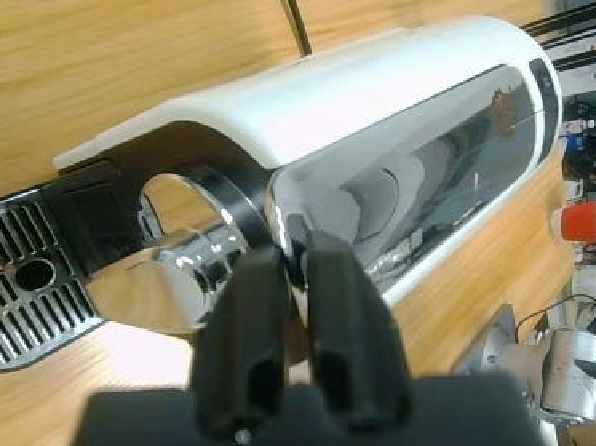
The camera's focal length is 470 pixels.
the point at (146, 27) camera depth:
0.33m
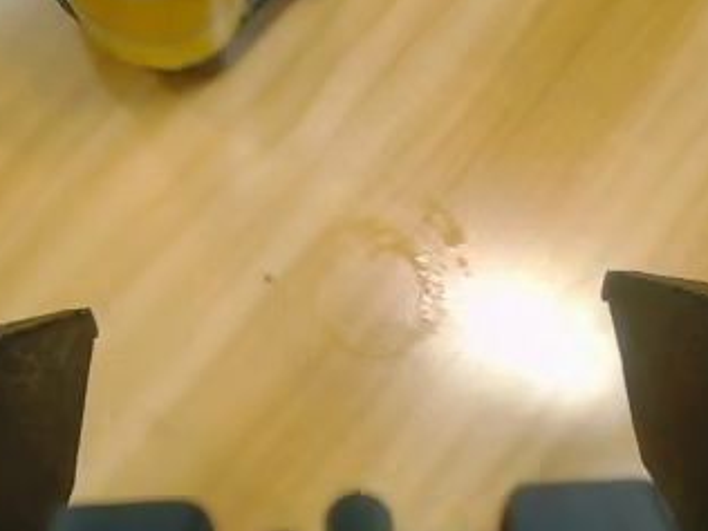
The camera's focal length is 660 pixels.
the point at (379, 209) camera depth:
0.28m
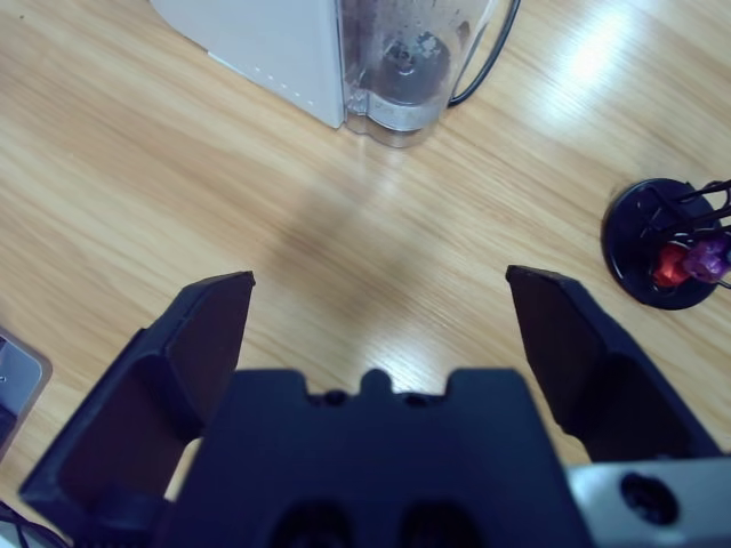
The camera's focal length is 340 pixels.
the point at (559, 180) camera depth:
0.28m
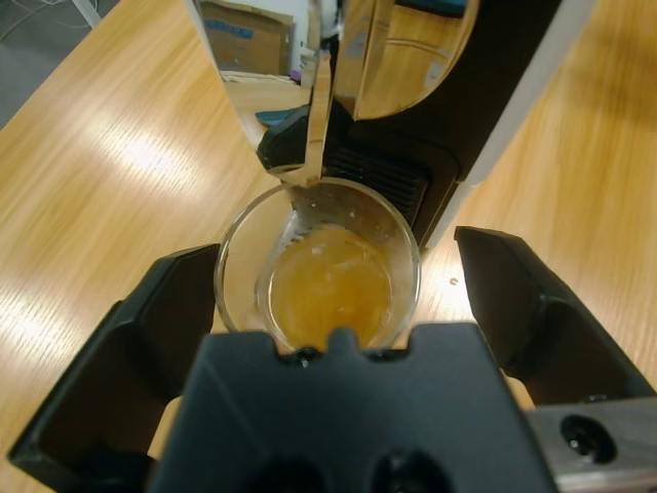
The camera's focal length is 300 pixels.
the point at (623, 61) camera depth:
0.26m
